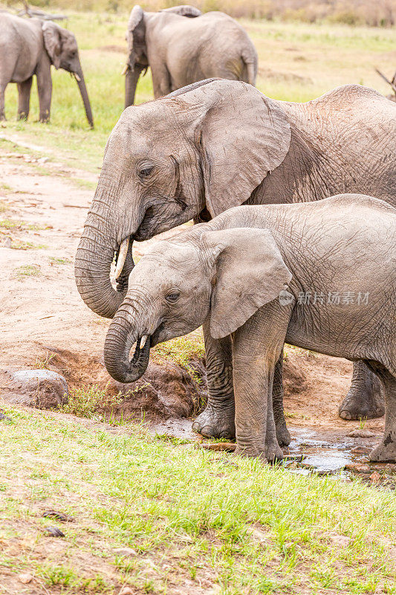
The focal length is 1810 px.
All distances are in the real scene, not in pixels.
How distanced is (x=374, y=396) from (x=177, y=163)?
3.24 metres

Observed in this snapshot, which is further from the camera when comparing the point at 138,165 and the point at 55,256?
the point at 55,256

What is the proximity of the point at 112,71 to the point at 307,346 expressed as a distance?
34670 millimetres

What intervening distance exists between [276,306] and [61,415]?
4.71 feet

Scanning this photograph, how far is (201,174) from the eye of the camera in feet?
35.4

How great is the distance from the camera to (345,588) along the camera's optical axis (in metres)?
6.96

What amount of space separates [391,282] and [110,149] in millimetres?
1824

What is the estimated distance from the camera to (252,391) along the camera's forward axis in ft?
32.9

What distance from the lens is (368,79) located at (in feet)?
172

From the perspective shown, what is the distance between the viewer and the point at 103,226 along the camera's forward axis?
409 inches

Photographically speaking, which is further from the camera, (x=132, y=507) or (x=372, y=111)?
(x=372, y=111)

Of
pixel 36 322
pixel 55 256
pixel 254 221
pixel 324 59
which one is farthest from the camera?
pixel 324 59

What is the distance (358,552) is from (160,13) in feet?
81.7

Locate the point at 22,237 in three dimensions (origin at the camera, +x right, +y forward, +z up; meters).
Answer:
(-1.74, 18.00, 0.59)

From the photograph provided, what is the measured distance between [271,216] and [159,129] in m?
0.86

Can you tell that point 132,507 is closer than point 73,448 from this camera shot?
Yes

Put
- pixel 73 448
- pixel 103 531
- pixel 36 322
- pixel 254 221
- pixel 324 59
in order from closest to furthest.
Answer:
1. pixel 103 531
2. pixel 73 448
3. pixel 254 221
4. pixel 36 322
5. pixel 324 59

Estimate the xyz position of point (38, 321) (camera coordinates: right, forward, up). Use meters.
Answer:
(-1.21, 13.71, -0.18)

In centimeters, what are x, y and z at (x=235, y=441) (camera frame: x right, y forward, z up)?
(24, 1168, -93)

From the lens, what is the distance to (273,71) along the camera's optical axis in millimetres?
50719

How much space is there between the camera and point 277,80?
48.6m

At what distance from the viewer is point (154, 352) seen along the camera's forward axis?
13.2 m

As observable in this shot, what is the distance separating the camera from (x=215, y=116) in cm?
1091
